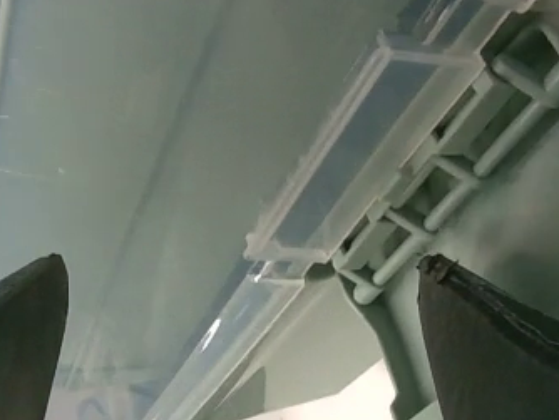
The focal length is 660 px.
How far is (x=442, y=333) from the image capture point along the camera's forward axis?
133 mm

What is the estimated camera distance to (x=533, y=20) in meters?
0.13

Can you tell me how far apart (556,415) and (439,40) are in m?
0.07

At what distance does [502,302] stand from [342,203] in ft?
0.18

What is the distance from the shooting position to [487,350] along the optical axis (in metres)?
0.11

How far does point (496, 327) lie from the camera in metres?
0.10

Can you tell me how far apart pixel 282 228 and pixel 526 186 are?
2.27 inches

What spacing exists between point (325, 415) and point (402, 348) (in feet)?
0.82

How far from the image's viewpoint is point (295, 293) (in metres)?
0.19

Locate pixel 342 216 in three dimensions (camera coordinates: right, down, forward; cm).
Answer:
(1.5, 0.2, 16.2)

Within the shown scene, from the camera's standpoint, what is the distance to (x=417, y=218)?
0.16 m

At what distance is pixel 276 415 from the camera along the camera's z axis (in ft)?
1.48

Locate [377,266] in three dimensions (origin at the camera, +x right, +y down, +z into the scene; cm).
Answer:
(2.6, 1.5, 17.5)

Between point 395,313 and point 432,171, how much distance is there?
0.142 ft

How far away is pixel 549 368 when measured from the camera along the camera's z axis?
0.09m

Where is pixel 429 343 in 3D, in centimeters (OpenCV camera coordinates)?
(3.2, 2.9, 14.3)

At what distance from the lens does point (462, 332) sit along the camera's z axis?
122 millimetres

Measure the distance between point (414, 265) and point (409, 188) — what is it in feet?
0.08
